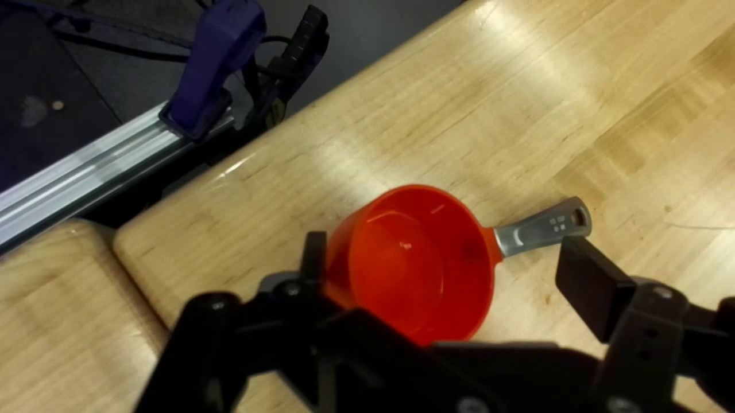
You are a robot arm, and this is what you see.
| direct distance the table near <430, 103>–the spot at <565, 87> | 76mm. |
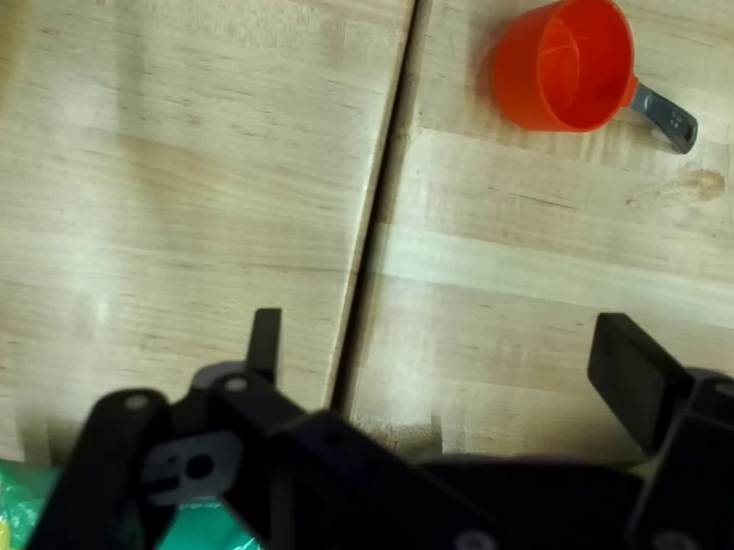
| direct distance the red measuring cup near <566, 69>–the spot at <424, 21> | 81mm. |
